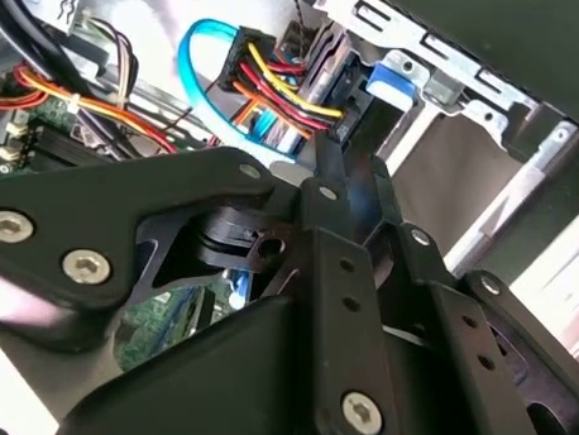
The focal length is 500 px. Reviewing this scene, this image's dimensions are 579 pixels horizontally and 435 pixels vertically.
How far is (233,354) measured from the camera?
0.074 m

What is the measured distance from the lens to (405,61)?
16.7 cm

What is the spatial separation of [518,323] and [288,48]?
233 mm

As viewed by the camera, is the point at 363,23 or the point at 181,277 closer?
the point at 181,277

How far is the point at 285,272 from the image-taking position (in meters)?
0.104

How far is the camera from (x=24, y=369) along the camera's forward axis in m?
0.066

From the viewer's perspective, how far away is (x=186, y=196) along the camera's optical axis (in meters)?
0.095

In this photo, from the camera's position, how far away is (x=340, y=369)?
6.9cm

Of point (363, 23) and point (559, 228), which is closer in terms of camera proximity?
point (363, 23)

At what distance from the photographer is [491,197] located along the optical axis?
0.193m

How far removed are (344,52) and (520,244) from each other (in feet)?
0.321

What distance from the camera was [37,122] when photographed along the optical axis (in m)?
0.333

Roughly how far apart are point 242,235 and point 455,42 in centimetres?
9.3

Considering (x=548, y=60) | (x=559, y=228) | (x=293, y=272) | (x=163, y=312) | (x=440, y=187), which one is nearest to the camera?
(x=293, y=272)

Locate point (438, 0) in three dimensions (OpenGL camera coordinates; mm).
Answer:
(44, 64, -143)

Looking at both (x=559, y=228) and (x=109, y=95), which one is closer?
(x=559, y=228)

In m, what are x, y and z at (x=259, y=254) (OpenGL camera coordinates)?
(-0.007, -0.008, -0.113)

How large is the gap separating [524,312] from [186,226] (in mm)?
78

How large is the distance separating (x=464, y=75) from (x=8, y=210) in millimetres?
138

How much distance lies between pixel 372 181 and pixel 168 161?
67 millimetres

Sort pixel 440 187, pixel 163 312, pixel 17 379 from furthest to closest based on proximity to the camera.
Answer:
pixel 163 312 → pixel 440 187 → pixel 17 379

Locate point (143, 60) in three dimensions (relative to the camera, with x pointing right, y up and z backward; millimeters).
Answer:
(-96, 104, -329)

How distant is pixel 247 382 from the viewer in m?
0.071
